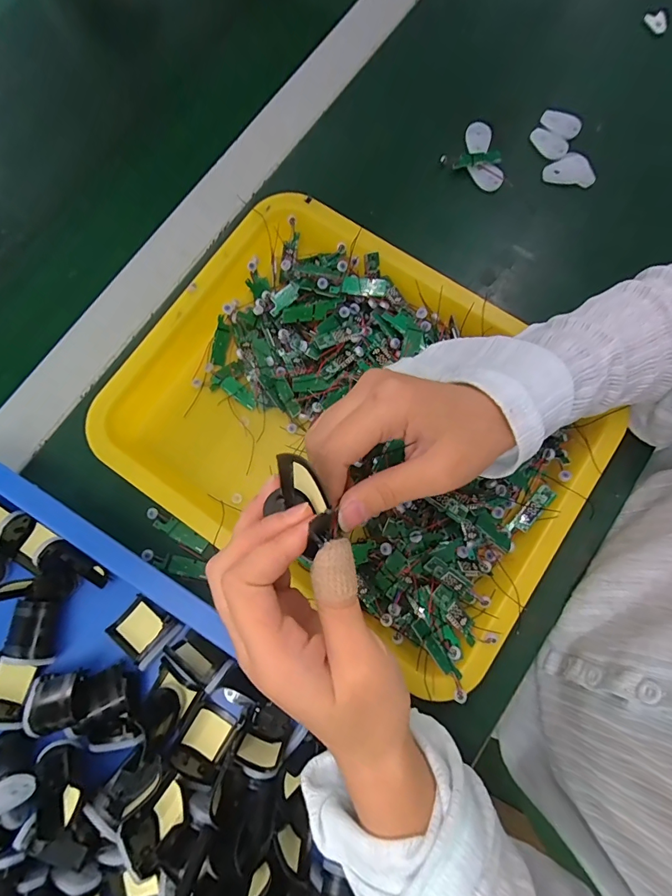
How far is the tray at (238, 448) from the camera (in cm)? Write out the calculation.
Opposite edges: (176, 300), (549, 565)
Physical size ≈ 34.1 cm
Size in the image = sqrt((549 - 176)^2 + (565 - 300)^2) = 458 px
Focal length ≈ 420 px
Distance from the camera = focal length * physical size / size in the image = 420 * 34.1 / 458 = 31.3 cm
